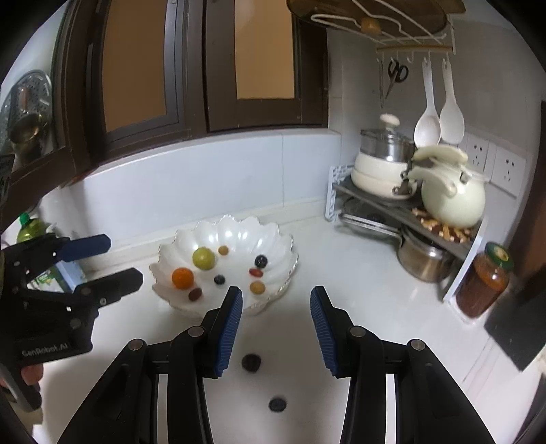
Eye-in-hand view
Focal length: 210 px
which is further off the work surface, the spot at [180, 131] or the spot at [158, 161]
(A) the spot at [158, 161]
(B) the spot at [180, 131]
(B)
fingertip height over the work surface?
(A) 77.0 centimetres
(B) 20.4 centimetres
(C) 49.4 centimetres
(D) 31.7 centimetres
(B)
